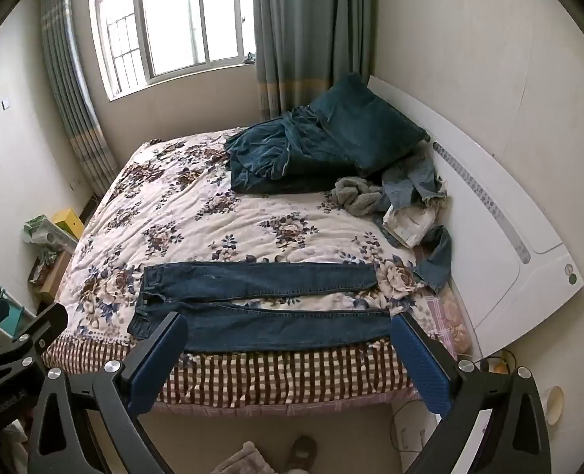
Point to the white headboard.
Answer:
(526, 260)

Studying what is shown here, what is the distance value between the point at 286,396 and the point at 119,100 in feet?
7.559

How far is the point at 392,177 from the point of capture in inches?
38.84

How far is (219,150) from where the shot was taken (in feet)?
4.575

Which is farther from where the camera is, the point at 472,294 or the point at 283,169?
the point at 283,169

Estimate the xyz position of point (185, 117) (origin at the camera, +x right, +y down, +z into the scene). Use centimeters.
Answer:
(-86.3, -97.9, 166.3)

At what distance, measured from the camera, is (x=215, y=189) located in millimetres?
1140

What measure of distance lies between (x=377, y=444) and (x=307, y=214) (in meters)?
1.089

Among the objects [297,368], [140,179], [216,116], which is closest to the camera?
[297,368]

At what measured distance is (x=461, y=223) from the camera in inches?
29.93

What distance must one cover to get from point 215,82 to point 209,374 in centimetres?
184.4

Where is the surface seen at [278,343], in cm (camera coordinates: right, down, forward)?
(-3.8, 29.9, 63.3)

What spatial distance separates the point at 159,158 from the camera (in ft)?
4.555

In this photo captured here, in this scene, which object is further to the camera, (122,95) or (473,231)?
(122,95)

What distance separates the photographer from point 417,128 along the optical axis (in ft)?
2.929

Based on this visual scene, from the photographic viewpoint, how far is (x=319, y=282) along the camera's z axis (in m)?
0.784

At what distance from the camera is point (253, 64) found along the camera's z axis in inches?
56.27

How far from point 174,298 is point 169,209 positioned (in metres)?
0.504
